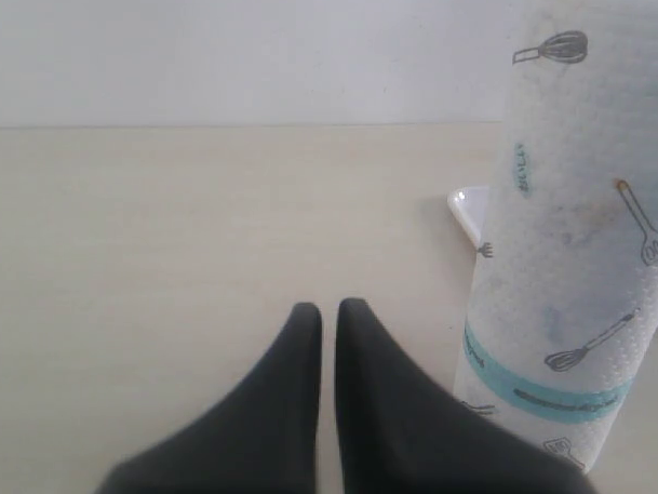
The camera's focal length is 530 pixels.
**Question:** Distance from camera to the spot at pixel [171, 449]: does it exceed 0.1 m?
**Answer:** no

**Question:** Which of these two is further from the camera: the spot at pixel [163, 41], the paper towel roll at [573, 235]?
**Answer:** The spot at pixel [163, 41] sits farther back.

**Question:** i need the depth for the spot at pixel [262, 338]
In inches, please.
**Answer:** It's roughly 14.4 in from the lens.

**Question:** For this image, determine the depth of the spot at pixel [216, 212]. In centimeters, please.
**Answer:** 49.3 cm.

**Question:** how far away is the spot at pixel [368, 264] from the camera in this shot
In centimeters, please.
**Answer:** About 43.4 cm.

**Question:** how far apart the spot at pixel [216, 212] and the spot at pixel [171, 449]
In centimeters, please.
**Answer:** It comes to 44.3 cm.

